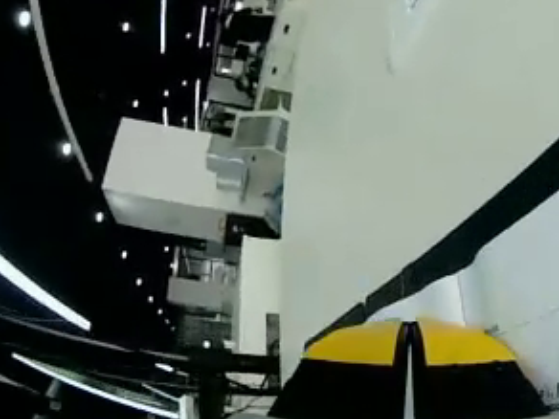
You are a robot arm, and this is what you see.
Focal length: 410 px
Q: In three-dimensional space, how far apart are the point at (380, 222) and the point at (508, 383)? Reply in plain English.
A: Just about 14.2 cm.
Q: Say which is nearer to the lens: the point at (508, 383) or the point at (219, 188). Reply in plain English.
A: The point at (508, 383) is the nearer one.
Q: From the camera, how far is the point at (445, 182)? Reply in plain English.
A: Close to 14.4 cm.
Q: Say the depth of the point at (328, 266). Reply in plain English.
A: 31.9 cm, roughly.
